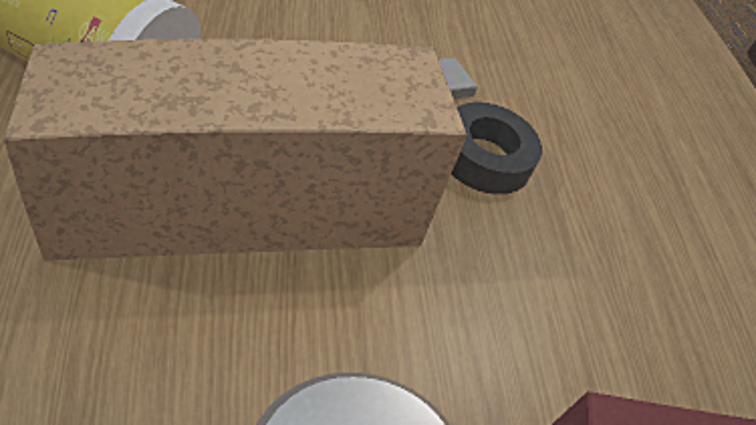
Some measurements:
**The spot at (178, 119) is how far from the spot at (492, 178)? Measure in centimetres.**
18.4

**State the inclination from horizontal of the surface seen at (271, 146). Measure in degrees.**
90

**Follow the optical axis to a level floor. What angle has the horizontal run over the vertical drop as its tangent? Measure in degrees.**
42

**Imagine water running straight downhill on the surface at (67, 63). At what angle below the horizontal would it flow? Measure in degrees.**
0

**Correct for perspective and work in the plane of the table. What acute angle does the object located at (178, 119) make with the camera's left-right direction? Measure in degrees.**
11

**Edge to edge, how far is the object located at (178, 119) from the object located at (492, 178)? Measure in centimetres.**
2.7

